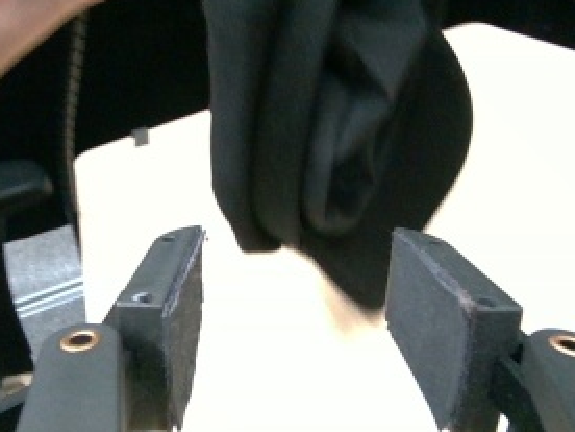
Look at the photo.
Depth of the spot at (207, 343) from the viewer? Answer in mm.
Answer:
307 millimetres
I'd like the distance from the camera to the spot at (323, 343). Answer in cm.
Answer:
30 centimetres
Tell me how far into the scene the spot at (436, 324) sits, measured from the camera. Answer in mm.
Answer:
83 millimetres
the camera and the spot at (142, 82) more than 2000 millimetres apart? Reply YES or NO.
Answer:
NO
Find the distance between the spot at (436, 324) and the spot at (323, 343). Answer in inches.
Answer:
9 inches
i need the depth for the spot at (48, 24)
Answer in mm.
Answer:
331 millimetres
